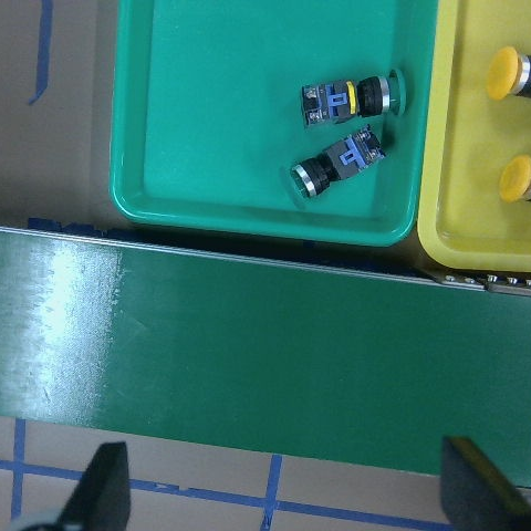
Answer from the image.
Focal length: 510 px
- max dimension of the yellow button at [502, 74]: 0.04 meters
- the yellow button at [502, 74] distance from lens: 0.39 meters
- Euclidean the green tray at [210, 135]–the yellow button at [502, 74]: 0.23 meters
